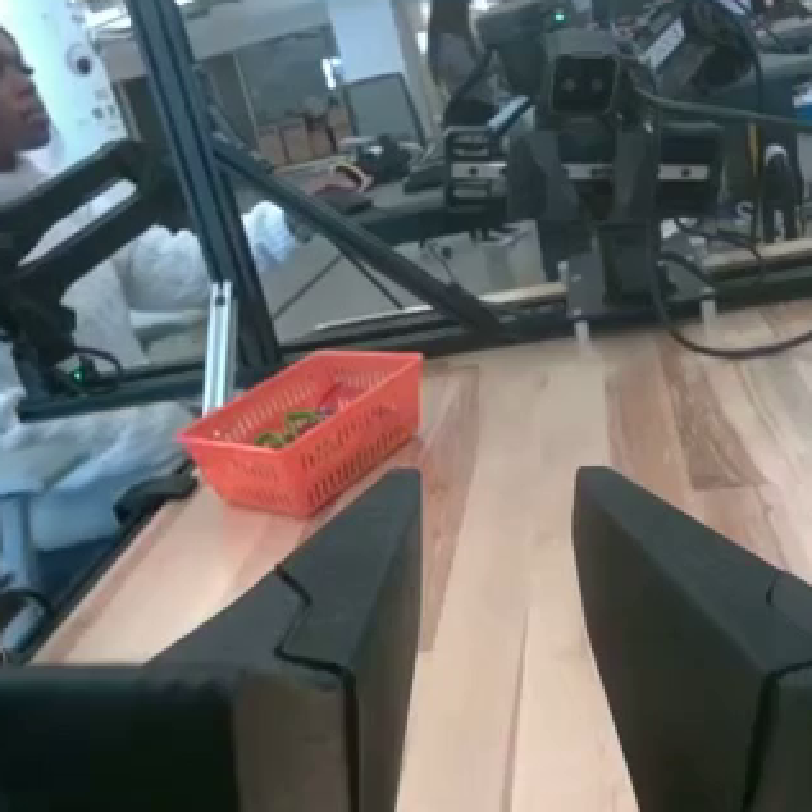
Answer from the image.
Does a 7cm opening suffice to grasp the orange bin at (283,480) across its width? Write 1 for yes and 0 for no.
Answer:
0
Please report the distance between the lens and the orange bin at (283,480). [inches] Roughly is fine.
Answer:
Roughly 20in.
